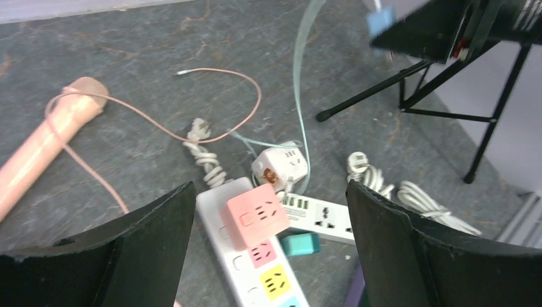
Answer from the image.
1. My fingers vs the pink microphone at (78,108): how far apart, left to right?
left by 10 inches
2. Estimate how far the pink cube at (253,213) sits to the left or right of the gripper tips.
left by 1 inch
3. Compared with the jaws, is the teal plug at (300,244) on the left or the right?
right
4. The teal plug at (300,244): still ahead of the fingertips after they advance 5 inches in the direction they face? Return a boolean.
false
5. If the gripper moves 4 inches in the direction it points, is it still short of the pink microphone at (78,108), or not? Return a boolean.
true
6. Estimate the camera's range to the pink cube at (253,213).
12 inches
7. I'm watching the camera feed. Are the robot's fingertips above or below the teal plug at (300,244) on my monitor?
above
